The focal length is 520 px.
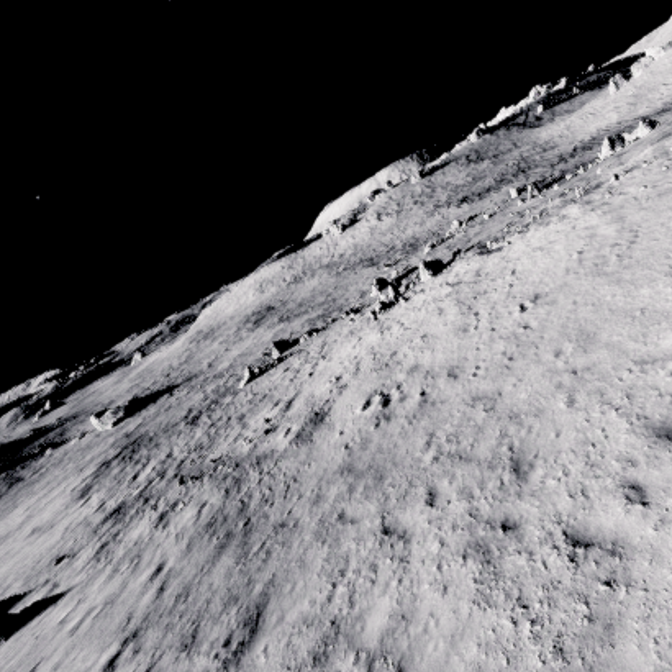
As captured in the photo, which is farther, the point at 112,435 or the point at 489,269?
the point at 112,435

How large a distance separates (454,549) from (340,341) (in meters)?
25.2

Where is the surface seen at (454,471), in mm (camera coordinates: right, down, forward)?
(2458, 2785, 10415)

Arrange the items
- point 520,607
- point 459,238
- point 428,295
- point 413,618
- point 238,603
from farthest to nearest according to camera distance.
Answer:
point 459,238, point 428,295, point 238,603, point 413,618, point 520,607

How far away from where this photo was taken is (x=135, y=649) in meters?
12.2

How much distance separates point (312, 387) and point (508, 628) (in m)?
19.3

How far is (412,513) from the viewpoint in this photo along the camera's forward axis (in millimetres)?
10072

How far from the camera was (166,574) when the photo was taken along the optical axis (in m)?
15.2

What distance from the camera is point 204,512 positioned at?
18159 mm

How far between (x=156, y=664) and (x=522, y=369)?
403 inches

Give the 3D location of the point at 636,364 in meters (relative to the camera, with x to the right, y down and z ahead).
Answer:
(5.69, 0.55, 9.33)

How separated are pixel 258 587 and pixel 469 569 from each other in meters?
5.48

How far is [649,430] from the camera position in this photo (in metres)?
7.67

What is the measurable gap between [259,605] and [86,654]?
6.12 metres

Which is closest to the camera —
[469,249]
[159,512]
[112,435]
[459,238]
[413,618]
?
[413,618]

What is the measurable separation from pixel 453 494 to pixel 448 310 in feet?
40.6

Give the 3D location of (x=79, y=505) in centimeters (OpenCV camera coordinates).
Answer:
(-1635, 1107, 3535)

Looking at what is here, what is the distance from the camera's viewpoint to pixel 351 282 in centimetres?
6815

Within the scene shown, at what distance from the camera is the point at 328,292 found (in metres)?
71.9

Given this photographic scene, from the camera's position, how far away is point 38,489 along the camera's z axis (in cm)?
5244

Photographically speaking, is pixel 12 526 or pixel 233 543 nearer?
pixel 233 543

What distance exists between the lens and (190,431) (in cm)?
3689
